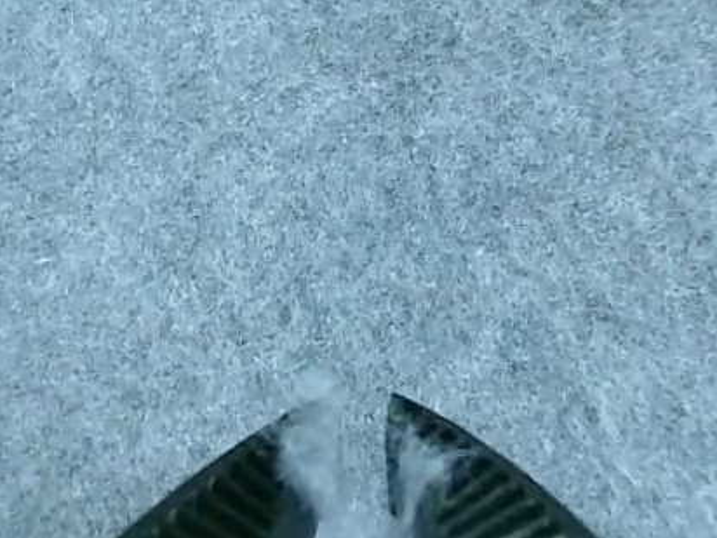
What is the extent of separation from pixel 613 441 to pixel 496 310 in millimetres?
37

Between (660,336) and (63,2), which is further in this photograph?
(63,2)

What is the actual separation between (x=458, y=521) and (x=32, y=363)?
127 millimetres

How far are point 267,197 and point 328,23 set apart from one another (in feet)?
0.166

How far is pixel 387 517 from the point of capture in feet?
0.550

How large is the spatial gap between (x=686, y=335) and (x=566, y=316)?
0.084ft

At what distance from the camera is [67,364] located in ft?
0.621

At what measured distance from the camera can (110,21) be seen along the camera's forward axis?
21.9 centimetres

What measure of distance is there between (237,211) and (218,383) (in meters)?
0.043

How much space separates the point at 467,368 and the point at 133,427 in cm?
7.9

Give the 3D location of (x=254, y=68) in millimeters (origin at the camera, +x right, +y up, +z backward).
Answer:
(-27, 52, -208)

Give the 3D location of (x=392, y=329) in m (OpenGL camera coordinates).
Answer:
(0.008, -0.014, -0.181)

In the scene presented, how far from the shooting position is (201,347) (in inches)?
7.31

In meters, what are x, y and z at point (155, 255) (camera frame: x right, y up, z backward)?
(-0.050, 0.003, -0.195)

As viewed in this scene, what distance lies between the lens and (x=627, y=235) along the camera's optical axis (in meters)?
0.180

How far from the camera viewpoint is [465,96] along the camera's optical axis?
0.197 meters

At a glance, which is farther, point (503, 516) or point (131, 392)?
point (131, 392)

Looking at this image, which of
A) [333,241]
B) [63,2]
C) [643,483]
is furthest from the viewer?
[63,2]

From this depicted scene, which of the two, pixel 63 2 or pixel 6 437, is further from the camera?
pixel 63 2

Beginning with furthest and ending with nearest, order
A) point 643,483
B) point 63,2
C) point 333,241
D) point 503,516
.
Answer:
point 63,2 > point 333,241 > point 643,483 > point 503,516

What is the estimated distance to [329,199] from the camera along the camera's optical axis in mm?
193

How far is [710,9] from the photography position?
0.636 ft

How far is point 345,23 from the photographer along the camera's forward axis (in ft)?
0.684
